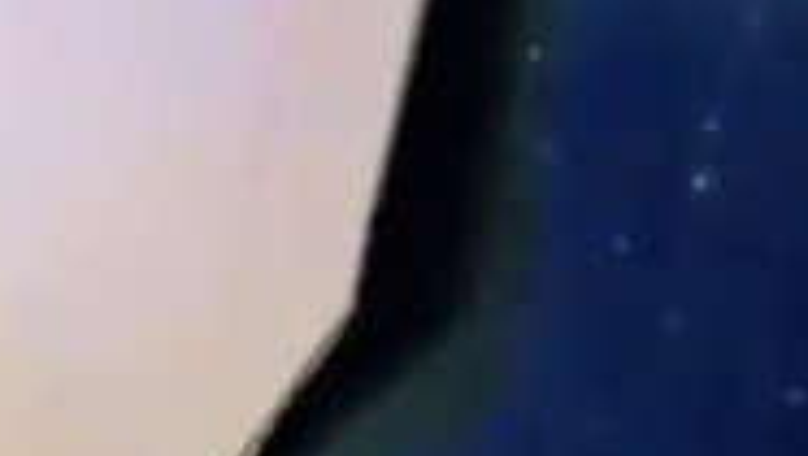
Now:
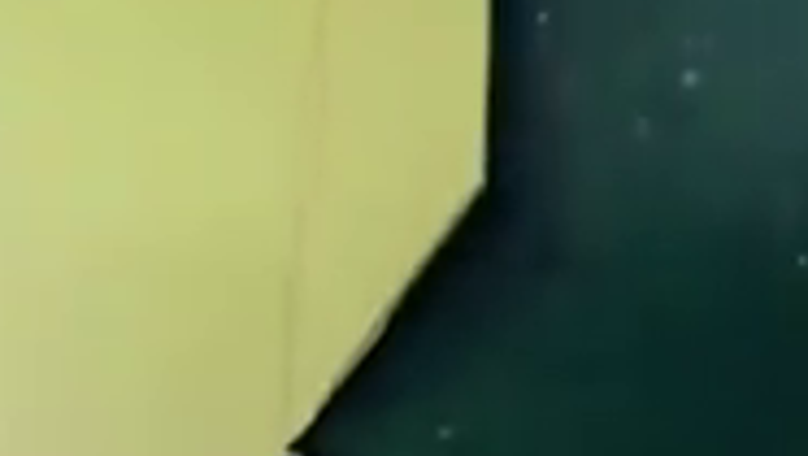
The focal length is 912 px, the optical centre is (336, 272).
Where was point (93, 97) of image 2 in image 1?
[110, 87]
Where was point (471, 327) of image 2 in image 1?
out of view
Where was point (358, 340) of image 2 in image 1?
[240, 450]
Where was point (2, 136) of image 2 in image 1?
[44, 113]
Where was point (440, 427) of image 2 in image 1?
out of view
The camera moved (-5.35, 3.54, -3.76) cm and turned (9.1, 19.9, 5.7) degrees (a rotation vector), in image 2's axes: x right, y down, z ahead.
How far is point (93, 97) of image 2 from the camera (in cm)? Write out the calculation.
In image 1: (110, 87)
Lens distortion: too large to triangulate
Estimated depth ≈ 19.3 cm
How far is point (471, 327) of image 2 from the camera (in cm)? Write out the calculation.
In image 1: out of view, so can't triangulate
Estimated depth ≈ 14.7 cm
